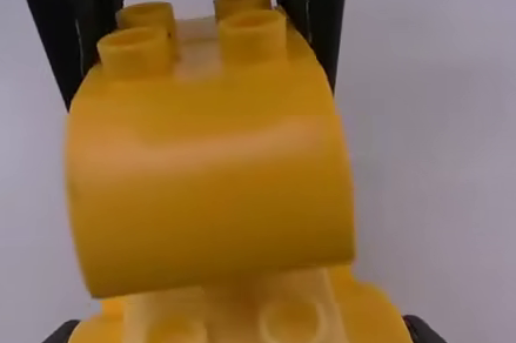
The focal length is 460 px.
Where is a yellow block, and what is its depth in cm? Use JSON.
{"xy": [208, 172], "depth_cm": 5.4}
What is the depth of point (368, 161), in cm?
14.0
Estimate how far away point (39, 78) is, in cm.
18.7
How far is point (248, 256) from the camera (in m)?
0.06
